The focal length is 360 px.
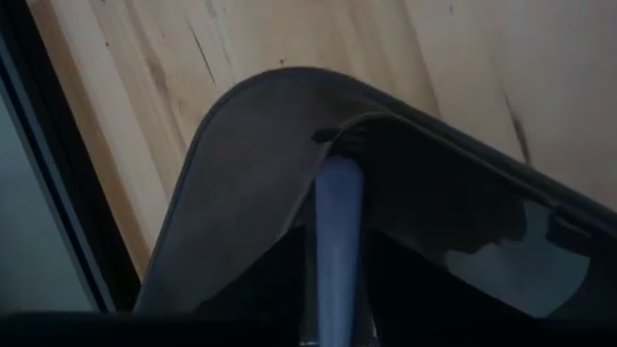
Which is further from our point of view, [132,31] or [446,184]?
[132,31]

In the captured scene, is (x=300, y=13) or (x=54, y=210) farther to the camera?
(x=54, y=210)

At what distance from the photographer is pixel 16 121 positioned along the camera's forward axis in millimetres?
188

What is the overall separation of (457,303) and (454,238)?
8.2 centimetres

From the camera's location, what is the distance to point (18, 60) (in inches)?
7.28

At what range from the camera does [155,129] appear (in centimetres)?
18.0

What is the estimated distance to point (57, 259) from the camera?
0.227m

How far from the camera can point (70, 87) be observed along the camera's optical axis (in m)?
0.196

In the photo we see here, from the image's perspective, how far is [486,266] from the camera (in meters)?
0.135

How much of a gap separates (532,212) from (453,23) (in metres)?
0.072

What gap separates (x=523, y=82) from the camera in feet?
0.399

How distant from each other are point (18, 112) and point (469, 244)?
227 millimetres

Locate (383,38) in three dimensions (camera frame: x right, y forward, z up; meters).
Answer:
(0.028, 0.135, 0.050)

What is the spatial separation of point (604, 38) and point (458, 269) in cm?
9.1

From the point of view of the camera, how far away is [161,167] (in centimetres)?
18.4

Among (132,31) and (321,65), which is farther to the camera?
(132,31)

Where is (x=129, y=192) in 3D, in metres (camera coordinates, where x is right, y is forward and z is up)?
(-0.098, 0.195, -0.010)

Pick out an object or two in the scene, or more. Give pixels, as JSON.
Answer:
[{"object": "pale lavender spoon handle", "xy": [337, 247]}]
